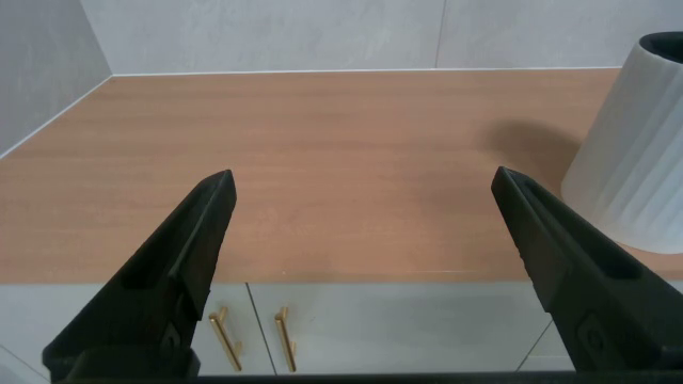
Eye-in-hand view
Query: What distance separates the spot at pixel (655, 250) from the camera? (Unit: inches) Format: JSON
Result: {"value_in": 15.7}
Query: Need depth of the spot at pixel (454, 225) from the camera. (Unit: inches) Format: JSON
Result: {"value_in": 17.1}
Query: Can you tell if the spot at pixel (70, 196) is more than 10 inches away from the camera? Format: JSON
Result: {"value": true}
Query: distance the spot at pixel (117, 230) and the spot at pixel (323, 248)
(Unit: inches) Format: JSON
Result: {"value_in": 10.3}
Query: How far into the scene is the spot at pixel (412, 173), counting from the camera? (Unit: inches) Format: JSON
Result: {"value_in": 20.5}
